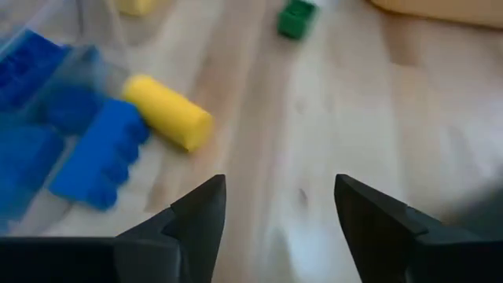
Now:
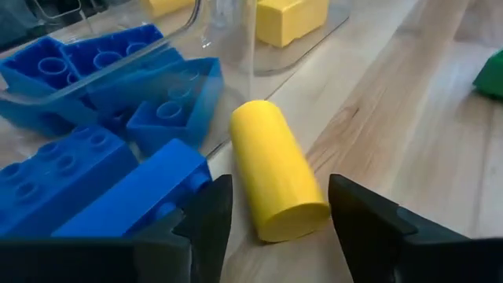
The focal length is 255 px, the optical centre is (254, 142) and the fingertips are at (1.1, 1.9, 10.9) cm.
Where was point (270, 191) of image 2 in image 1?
[181, 122]
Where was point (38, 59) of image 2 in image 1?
out of view
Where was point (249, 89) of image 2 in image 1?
[127, 62]
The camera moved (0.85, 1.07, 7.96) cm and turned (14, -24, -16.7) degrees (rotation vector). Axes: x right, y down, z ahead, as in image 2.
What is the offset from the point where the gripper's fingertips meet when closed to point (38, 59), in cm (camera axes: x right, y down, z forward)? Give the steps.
Same point in image 1: out of view, so can't triangulate
Depth by eye ~ 13.8 cm
Right of the camera ~ -11.9 cm
Down from the camera ~ -4.6 cm
Offset = (right, down, depth) - fingertips = (-11.9, -4.6, 13.8) - (1.1, 1.9, 10.9) = (-13.0, -6.5, 2.9) cm
Between the fingers? no
